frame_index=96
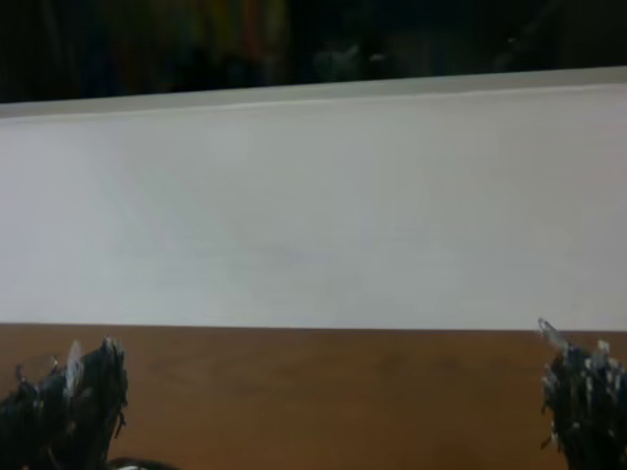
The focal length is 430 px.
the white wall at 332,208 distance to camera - 63.0 centimetres
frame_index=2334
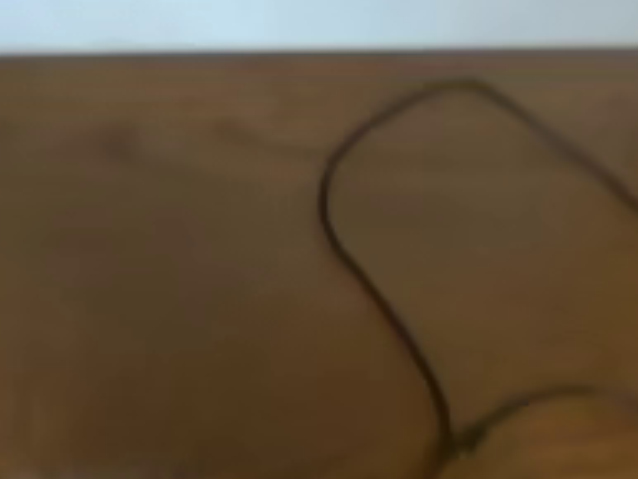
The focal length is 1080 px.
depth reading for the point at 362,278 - 64.4 centimetres
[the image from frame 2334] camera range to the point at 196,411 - 56.2 centimetres
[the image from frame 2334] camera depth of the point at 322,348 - 60.6 centimetres
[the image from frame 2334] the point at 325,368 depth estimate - 59.8 centimetres
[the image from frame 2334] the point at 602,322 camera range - 66.5 centimetres
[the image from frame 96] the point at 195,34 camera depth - 76.1 centimetres
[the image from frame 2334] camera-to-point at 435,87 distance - 76.7 centimetres
